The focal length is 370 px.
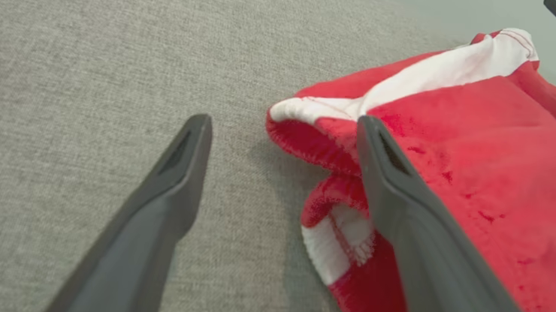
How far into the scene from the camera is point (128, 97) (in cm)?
13.4

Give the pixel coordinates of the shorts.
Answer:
(529, 165)

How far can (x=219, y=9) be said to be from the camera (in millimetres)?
185

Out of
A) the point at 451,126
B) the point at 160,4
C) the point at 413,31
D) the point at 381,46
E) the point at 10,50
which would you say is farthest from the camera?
the point at 413,31

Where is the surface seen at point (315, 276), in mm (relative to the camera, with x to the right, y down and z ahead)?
(13, 41, 133)

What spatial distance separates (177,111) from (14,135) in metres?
0.054

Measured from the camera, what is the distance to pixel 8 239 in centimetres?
9.9

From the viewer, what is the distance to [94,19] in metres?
0.146

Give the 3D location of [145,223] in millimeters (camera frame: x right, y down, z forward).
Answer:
(-26, 13, 73)

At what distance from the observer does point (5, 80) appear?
11.7 cm

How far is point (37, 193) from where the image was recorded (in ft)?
0.350

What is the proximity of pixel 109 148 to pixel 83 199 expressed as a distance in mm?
19

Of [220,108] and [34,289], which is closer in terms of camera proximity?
[34,289]

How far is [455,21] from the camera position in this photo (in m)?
0.685

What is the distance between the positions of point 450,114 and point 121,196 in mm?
129

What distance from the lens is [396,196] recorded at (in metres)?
0.081

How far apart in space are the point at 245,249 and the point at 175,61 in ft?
0.271

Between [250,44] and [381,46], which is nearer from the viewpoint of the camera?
[250,44]
